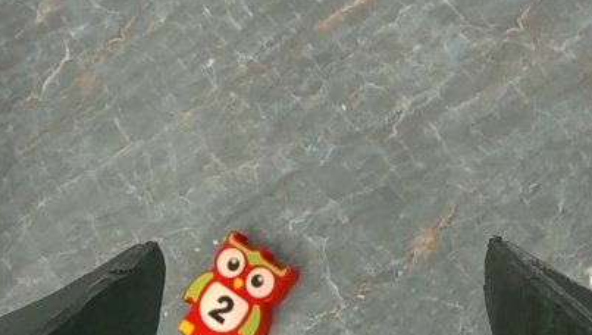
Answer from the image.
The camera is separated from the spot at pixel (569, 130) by 37.4 cm.
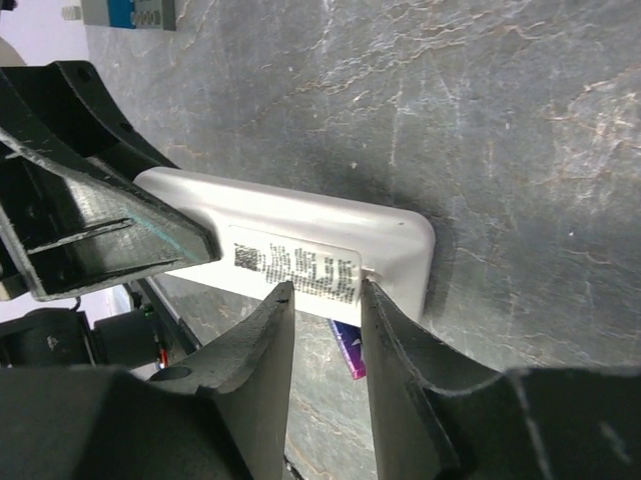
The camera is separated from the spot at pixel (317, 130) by 20.3 cm.
